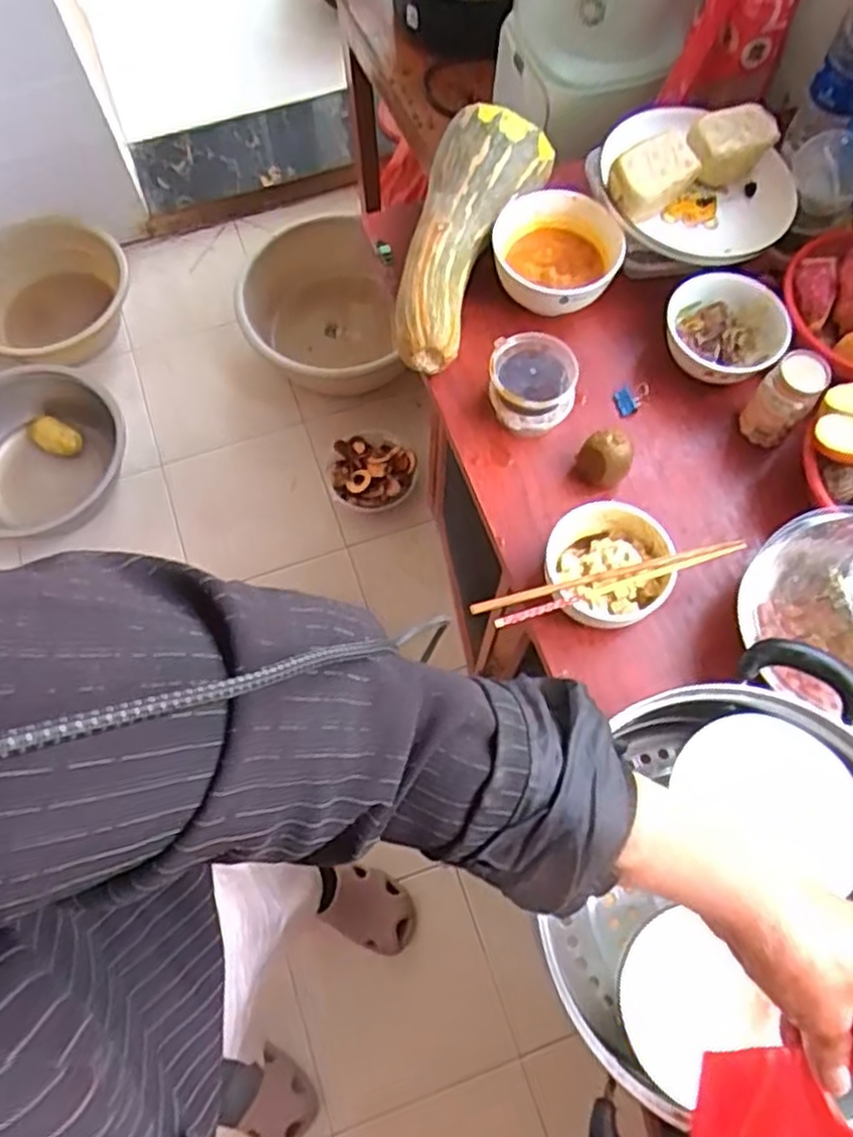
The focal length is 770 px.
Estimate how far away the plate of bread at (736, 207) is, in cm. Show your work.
Endpoints: (602, 186), (795, 186)
True span ≈ 19.2 cm
Span in the image = 795 − 602 = 193 px
Depth = focal length × true span ÷ span in the image = 770 × 19.2 ÷ 193 = 76.6 cm
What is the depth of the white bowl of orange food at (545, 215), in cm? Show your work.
Endpoints: (492, 251), (625, 251)
True span ≈ 13.3 cm
Span in the image = 625 − 492 = 133 px
Depth = focal length × true span ÷ span in the image = 770 × 13.3 ÷ 133 = 77.0 cm
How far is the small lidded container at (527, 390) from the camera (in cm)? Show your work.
Endpoints: (533, 332), (533, 435)
True span ≈ 9.6 cm
Span in the image = 435 − 332 = 103 px
Depth = focal length × true span ÷ span in the image = 770 × 9.6 ÷ 103 = 71.8 cm
